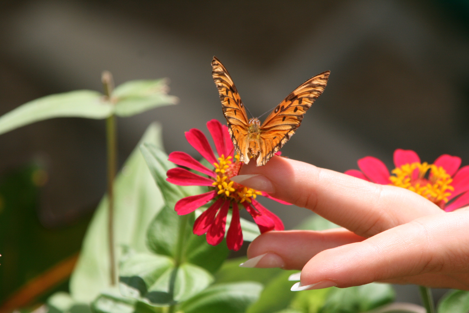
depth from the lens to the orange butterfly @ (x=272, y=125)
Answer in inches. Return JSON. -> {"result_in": 7.4}
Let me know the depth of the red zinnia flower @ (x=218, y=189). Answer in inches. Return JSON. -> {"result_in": 8.0}
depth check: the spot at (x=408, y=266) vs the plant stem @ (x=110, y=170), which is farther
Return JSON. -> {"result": "plant stem @ (x=110, y=170)"}
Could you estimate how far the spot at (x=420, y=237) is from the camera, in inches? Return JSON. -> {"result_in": 7.0}
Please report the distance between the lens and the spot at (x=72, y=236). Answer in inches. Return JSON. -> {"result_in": 14.6}
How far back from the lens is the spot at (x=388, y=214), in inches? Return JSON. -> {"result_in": 7.7}
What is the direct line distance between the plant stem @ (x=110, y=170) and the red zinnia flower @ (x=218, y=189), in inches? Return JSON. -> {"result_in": 2.7}
